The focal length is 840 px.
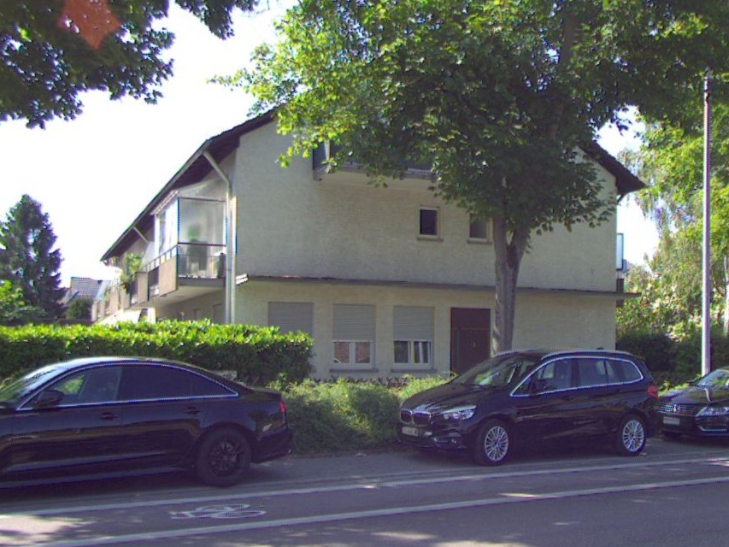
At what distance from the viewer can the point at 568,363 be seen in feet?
42.6

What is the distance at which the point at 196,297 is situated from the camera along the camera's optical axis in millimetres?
26415

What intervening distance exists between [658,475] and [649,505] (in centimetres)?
253

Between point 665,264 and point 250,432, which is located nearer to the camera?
point 250,432

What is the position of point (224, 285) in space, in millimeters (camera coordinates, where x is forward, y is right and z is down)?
(22901, -3824, 329)

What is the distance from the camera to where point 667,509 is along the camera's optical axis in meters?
7.59

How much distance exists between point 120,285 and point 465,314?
18.0 m

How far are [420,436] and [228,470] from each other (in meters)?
3.30

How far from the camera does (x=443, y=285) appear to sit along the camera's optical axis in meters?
23.6

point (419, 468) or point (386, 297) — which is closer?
point (419, 468)

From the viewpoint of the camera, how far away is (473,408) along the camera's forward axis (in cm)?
1173

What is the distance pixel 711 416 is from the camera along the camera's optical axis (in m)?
14.6

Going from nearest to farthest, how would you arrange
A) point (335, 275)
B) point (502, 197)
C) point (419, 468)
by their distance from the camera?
point (419, 468) → point (502, 197) → point (335, 275)

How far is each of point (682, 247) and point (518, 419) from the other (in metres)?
22.3

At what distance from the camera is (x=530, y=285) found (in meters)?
23.8

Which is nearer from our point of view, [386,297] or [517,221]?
[517,221]

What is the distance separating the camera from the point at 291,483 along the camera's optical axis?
375 inches

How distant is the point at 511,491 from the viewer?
8.81 metres

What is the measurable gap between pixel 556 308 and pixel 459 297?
337 centimetres

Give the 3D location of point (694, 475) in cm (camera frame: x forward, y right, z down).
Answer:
(1006, 399, 235)

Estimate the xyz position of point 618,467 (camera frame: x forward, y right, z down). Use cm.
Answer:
(1085, 331, 244)

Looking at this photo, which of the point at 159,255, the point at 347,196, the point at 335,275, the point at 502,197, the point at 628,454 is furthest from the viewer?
the point at 159,255

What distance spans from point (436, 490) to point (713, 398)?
7954 millimetres
